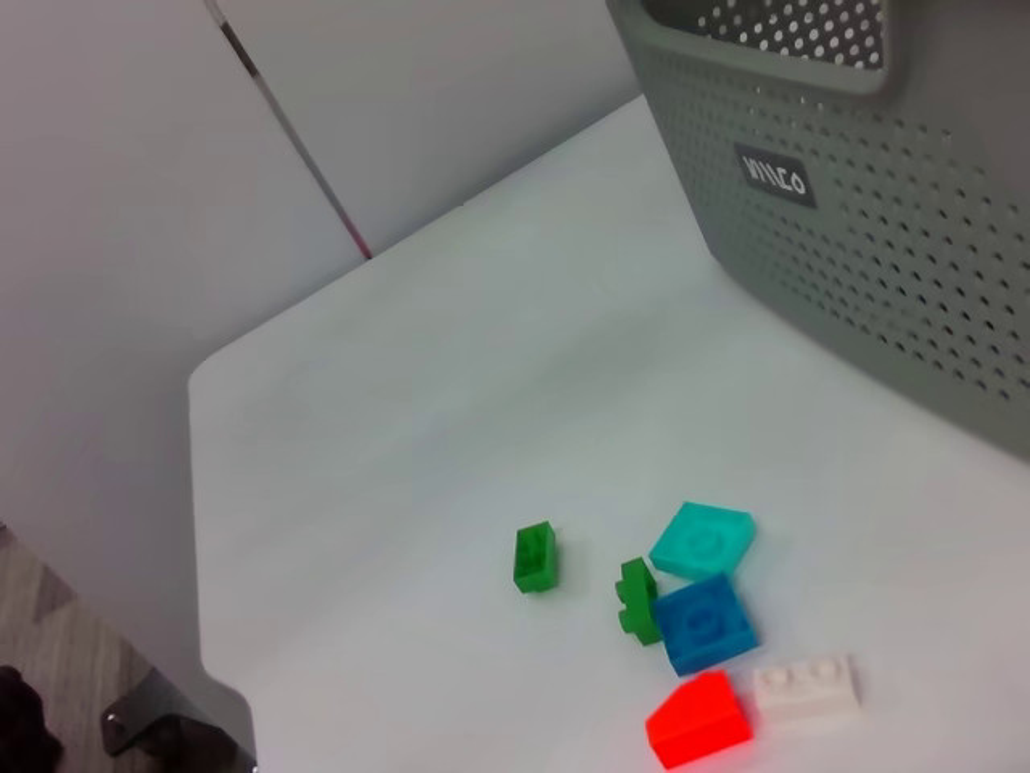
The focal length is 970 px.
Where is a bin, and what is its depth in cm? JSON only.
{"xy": [869, 194], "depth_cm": 33.6}
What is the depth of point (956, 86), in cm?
26.5
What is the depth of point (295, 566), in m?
0.529
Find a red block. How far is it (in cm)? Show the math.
Position in the image: (700, 719)
Endpoints: (648, 735), (740, 701)
Size in pixels = √((740 - 648)² + (735 - 701)²) = 98 px
Physical size ≈ 3.3 cm
Depth = focal length · physical size / size in pixels = 970 · 3.3 / 98 = 32.7 cm
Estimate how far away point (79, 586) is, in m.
0.901
